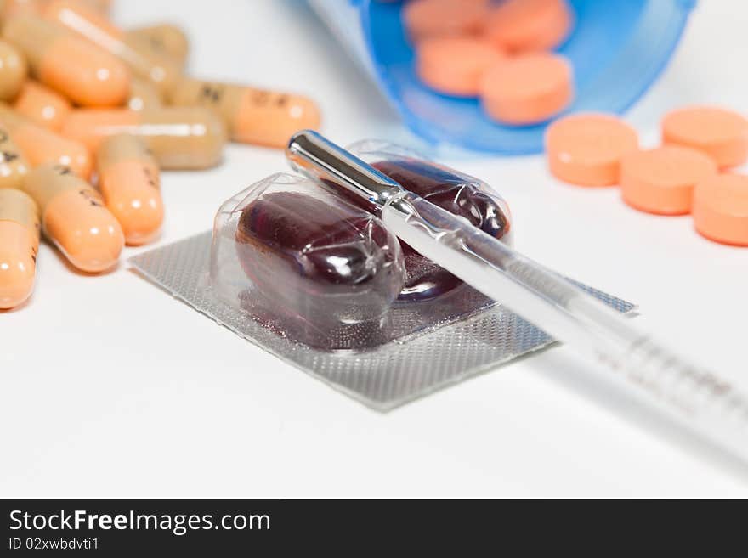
**How far is it from the orange capsule at (156,132) over to the blister pack at (351,284)? Use millimetres.**
52 mm

**distance from camera to the blister pack at (351,284)? Use millimetres.**
158 mm

**how far away is the round orange tablet at (664,178) from the camera in this shot
Use millimetres.**
189 mm

**Quick one: depth of the dark red gel capsule at (318,260)? Use millimetres.**
157 mm

